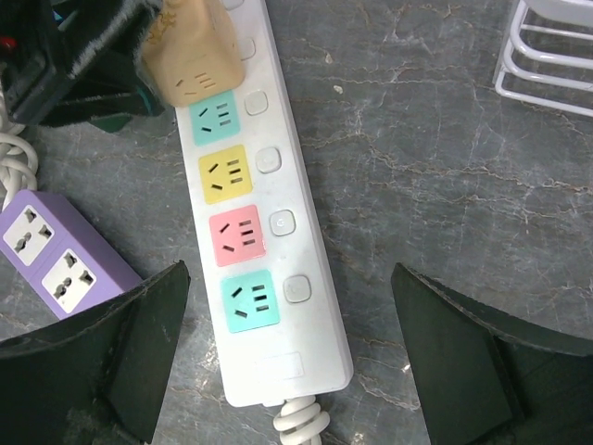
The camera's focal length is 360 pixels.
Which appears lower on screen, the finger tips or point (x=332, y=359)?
point (x=332, y=359)
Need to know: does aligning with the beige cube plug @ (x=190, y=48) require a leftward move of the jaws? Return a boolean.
true
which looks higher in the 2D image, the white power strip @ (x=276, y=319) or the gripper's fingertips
the gripper's fingertips
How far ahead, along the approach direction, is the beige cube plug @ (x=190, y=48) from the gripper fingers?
4.7in
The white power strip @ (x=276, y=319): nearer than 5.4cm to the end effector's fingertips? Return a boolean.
false
